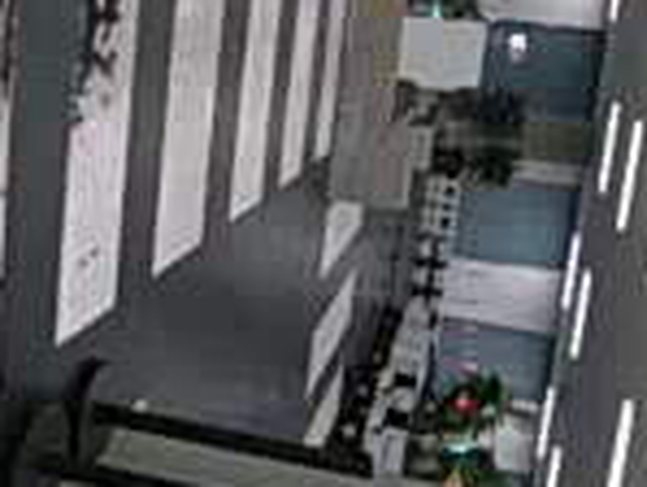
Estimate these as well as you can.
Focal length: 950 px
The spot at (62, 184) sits 247 centimetres from the camera.
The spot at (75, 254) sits 264 centimetres from the camera.
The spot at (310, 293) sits 670 centimetres from the camera.
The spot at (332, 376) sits 863 centimetres from the camera.
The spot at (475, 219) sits 1449 centimetres from the camera.
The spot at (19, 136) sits 219 centimetres from the camera.
